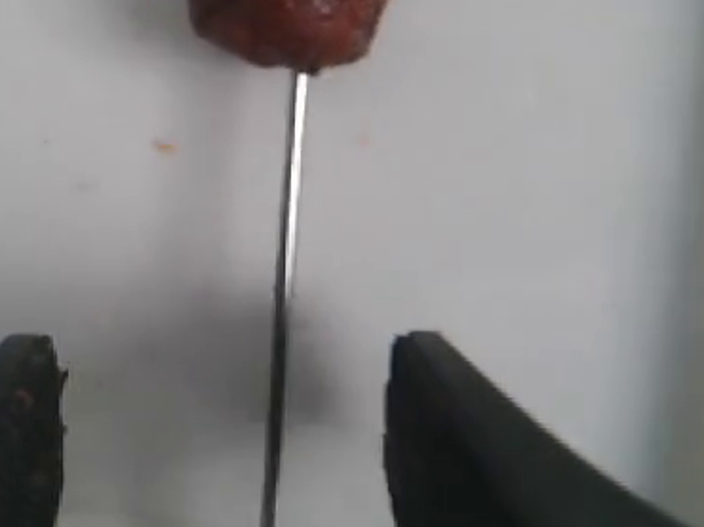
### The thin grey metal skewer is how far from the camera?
about 13.7 centimeters

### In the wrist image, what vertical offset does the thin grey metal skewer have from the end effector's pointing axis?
up: 3.0 centimeters

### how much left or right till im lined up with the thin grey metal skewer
right: 1.1 centimeters

